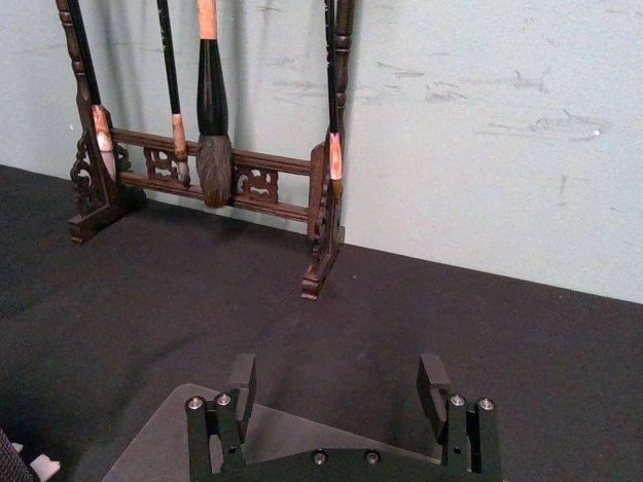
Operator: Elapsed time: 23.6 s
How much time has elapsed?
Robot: The elapsed time is 23.6 s.
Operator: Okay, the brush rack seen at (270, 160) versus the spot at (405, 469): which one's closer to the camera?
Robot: Should be the spot at (405, 469).
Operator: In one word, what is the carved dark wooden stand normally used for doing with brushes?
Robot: Hanging
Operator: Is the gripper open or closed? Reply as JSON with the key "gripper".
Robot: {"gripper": "open"}
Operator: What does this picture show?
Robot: A black two-fingered gripper is over a dark cloth-covered surface, with a carved wooden stand holding several hanging brushes against a pale wall.
